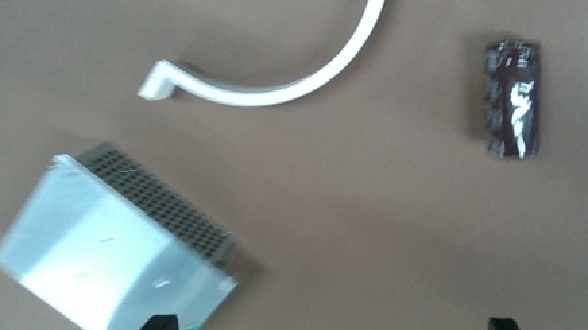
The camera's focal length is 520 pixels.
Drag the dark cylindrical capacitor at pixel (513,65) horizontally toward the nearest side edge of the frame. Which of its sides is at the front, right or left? right
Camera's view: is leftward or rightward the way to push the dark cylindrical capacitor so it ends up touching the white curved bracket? leftward
